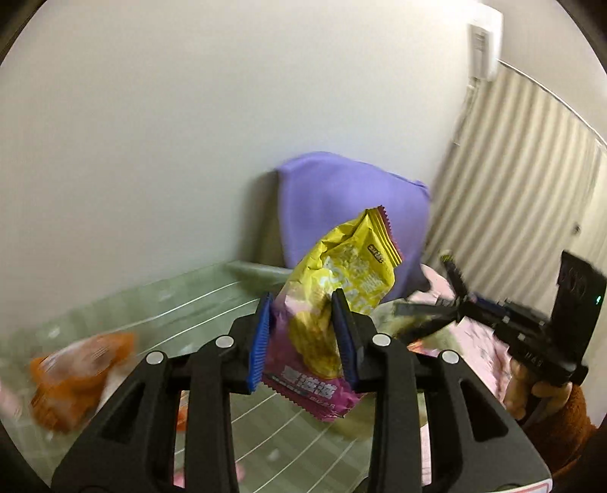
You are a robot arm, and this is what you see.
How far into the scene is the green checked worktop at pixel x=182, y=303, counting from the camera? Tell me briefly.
The camera is 28.3 cm from the green checked worktop at pixel x=182, y=303.
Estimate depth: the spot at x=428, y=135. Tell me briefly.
About 90.5 cm.
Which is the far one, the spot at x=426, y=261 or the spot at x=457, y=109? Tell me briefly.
The spot at x=426, y=261 lies farther out.
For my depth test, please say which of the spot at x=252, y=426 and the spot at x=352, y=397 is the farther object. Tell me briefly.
It's the spot at x=252, y=426.
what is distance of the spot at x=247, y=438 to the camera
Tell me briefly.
It's roughly 22.2 cm from the lens.
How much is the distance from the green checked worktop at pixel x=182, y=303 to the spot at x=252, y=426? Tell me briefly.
Somewhere around 19.5 cm.
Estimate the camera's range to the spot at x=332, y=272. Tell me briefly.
The depth is 12.1 cm.
